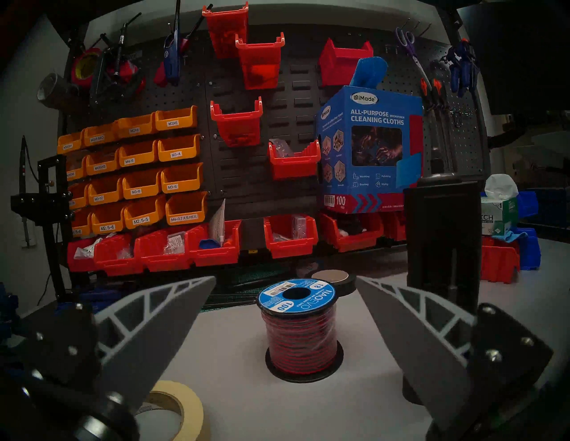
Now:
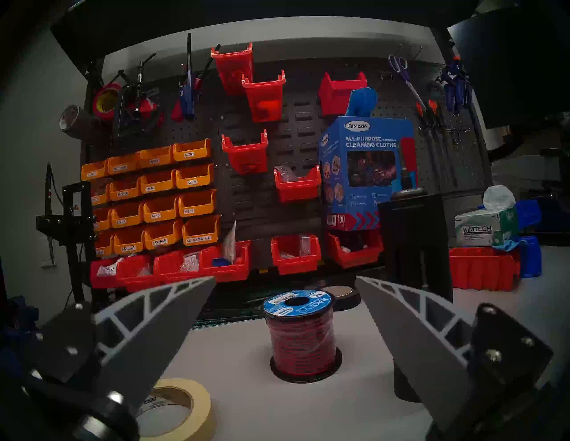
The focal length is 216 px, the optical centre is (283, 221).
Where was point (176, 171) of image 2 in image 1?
[159, 142]
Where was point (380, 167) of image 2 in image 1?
[386, 146]
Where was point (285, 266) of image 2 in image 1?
[279, 250]
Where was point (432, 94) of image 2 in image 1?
[436, 73]
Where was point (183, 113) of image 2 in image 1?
[167, 77]
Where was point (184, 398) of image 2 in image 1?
[172, 404]
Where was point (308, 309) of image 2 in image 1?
[310, 303]
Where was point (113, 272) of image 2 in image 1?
[91, 254]
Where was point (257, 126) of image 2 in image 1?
[249, 93]
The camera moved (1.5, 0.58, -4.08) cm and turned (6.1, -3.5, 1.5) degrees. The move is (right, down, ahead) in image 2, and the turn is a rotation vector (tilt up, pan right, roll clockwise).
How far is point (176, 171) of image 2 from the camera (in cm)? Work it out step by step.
In image 1: (159, 142)
Lens distortion: too large to triangulate
Depth: about 56.2 cm
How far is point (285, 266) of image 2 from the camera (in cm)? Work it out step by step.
In image 1: (279, 250)
Lens distortion: small
With the camera's turn undone = (279, 250) rotated by (-6.1, 3.5, -1.5) degrees = (293, 274)
Disparity in x = 293 - 285 = 8 px, too small to triangulate
Depth: about 46.3 cm
